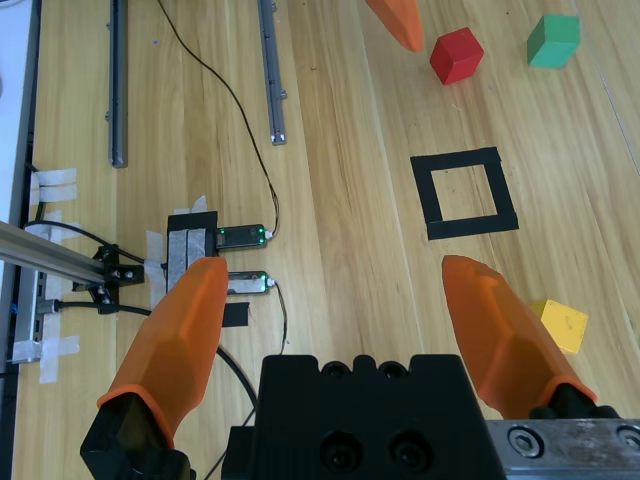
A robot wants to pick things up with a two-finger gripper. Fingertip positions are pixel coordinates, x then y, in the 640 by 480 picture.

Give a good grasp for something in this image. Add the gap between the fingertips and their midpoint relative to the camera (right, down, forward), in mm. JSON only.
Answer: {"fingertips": [[429, 85], [489, 64]], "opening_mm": 82, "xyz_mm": [170, -210, 471]}

